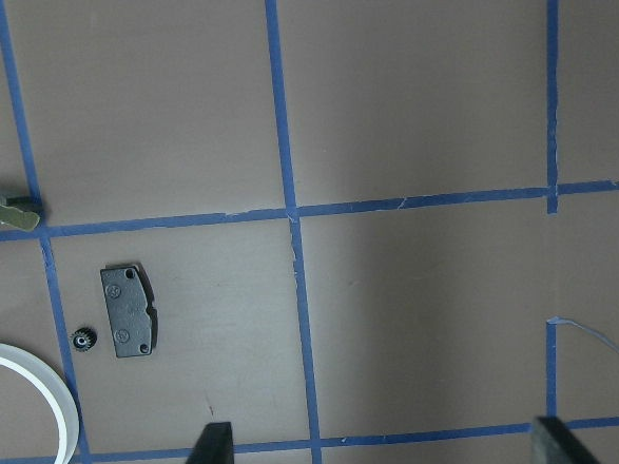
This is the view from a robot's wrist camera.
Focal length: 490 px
**Question:** Tell me how far the end effector's fingertips are from the gear. In cm, please. Just the number.
**Answer:** 41.3

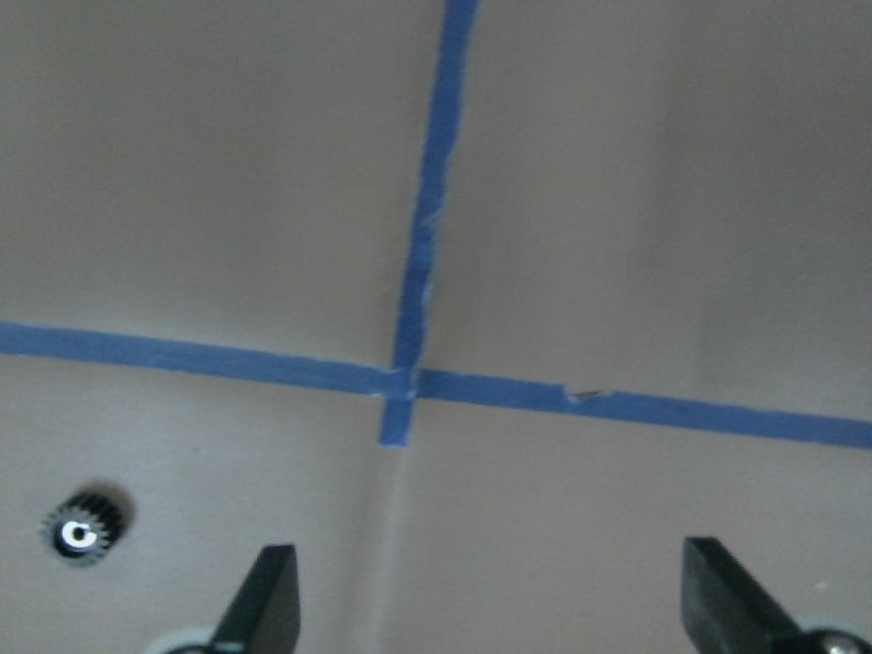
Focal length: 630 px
**Question:** Tell me how far the end effector's fingertips are from the gear located at column 83, row 527. In cm, please. Just the number.
**Answer:** 13.7

